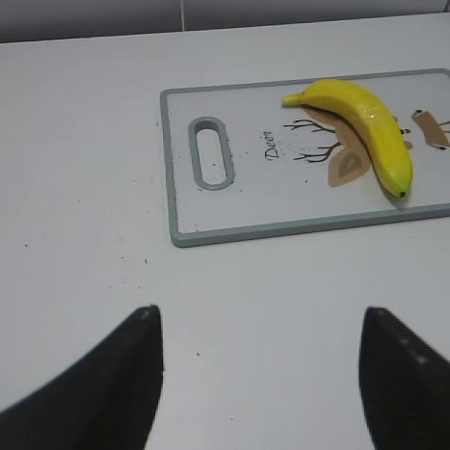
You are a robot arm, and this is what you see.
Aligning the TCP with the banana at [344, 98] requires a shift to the right.
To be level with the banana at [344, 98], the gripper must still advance 420 mm.
